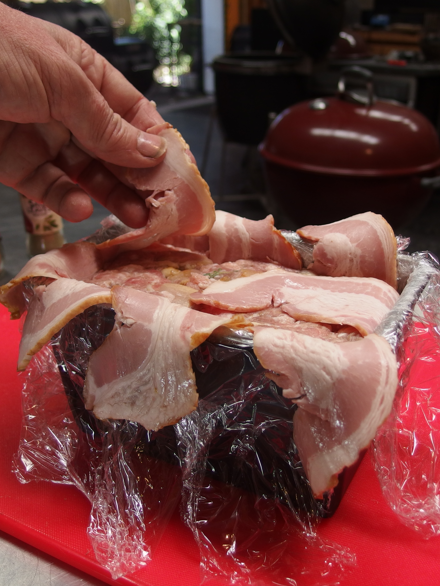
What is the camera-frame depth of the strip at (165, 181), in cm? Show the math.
Edges: (158, 124), (158, 240)
Actual span across the view: about 6.8 cm
Span in pixels = 240 - 124 = 116 px
Focal length: about 630 px
Distance = focal length * actual span / span in pixels = 630 * 6.8 / 116 = 36.9 cm
